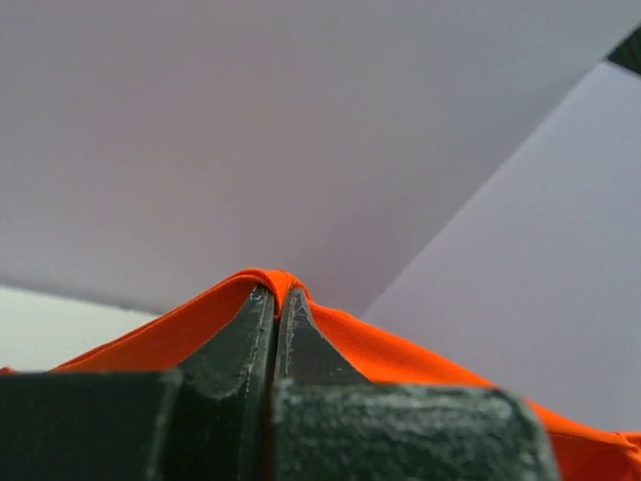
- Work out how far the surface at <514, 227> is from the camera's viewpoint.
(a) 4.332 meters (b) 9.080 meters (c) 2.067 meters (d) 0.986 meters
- (d)
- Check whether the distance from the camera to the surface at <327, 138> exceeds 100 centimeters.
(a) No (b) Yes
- (a)
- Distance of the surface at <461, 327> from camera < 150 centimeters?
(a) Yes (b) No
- (a)
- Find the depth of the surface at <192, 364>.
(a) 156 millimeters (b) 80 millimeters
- (b)
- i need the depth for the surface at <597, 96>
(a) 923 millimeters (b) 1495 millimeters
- (a)
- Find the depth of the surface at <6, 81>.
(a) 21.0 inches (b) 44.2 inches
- (a)
